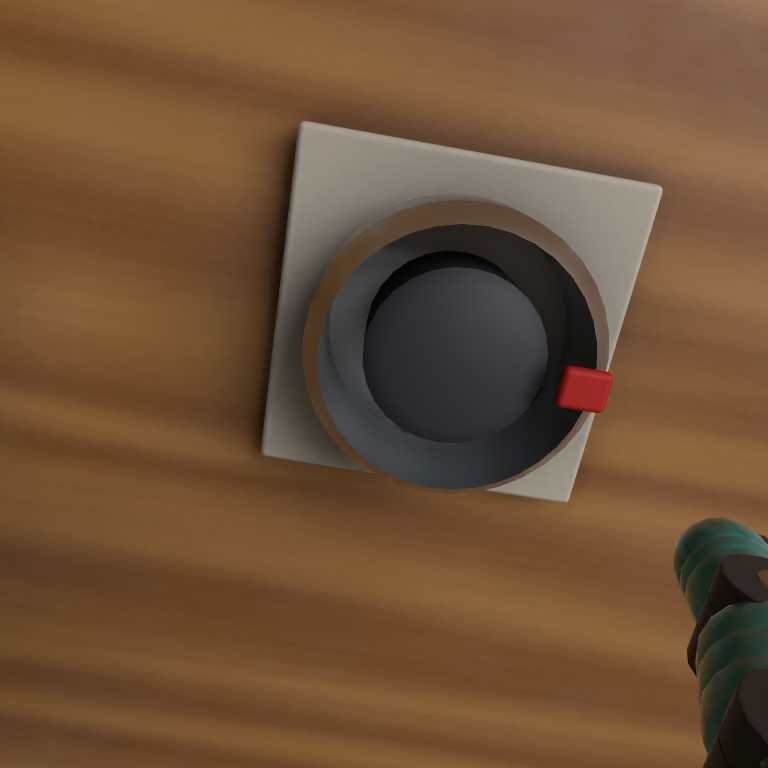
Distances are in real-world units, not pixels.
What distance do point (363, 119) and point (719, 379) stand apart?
0.150m

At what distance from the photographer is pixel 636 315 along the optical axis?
223mm

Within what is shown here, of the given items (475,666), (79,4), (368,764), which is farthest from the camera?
(368,764)

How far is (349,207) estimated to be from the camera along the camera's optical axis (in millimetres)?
199

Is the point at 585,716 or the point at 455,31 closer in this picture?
the point at 455,31

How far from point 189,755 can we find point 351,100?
28.1cm

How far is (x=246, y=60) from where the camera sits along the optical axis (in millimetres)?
198

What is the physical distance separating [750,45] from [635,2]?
1.46 inches

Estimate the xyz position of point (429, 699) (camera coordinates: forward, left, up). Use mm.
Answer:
(283, -20, -135)

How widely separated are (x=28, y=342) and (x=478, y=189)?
0.529ft

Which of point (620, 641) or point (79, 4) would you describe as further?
point (620, 641)

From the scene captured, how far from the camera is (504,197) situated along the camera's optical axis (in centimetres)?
19.7

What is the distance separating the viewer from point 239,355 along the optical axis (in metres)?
0.230

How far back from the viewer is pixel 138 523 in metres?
0.254

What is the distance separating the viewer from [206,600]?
10.49 inches

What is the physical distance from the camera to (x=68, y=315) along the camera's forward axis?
0.226 metres

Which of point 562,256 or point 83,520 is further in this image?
point 83,520

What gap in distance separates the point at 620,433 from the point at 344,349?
0.105 metres

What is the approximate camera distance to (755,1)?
19.1 centimetres

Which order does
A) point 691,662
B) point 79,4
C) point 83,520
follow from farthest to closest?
point 83,520 → point 79,4 → point 691,662

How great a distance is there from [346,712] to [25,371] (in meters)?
0.191

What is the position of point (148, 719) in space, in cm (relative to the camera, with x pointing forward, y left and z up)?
(28.9, 10.3, -14.7)

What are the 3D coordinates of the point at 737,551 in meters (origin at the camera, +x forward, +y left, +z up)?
(0.116, -0.062, -0.029)
